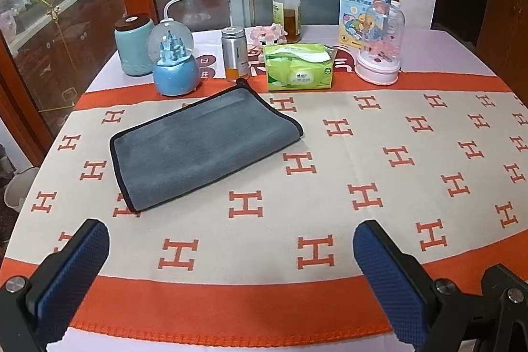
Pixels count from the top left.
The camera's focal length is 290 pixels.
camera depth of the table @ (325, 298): 0.292 meters.
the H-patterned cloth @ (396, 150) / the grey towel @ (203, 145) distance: 0.329 meters.
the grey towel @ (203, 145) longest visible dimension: 0.297 meters.
